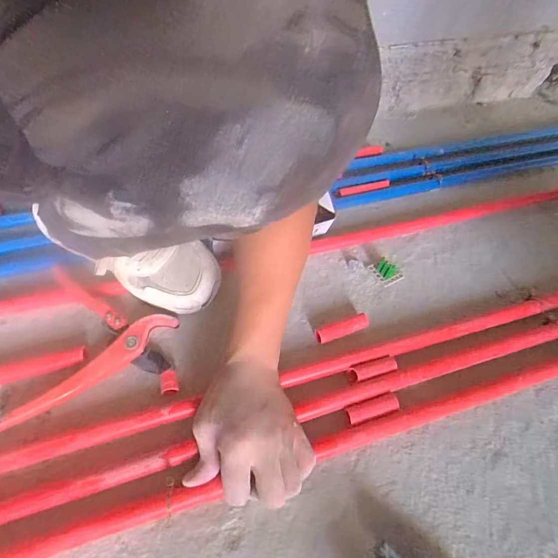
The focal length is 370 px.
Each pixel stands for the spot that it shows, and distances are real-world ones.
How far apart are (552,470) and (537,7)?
0.916 meters

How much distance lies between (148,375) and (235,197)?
0.339 m

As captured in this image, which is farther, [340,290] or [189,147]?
[340,290]

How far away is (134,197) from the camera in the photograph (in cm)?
18.8

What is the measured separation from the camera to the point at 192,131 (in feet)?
0.458

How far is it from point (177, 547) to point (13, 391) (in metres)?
0.256

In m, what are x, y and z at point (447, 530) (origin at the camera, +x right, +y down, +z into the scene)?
(0.167, 0.249, 0.367)

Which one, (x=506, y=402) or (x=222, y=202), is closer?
(x=222, y=202)

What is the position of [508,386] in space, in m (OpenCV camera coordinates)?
(0.280, 0.130, 0.451)

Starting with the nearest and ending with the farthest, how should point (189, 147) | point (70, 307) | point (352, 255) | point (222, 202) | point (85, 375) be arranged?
1. point (189, 147)
2. point (222, 202)
3. point (85, 375)
4. point (70, 307)
5. point (352, 255)

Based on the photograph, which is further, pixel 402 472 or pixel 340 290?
pixel 340 290

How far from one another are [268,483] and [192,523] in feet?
0.316

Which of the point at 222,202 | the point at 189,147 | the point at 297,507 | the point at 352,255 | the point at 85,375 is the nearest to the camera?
the point at 189,147

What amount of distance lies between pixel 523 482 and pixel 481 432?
0.192 ft

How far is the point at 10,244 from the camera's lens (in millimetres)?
531

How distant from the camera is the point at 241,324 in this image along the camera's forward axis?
1.289ft

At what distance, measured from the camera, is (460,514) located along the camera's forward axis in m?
0.374

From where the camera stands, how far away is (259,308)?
0.392 meters

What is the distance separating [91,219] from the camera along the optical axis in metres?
0.240

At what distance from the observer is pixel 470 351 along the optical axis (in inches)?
18.07

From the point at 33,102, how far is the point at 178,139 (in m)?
0.068

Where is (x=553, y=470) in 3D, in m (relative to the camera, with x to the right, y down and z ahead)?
(0.298, 0.208, 0.402)

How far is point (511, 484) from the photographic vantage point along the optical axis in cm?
39.3
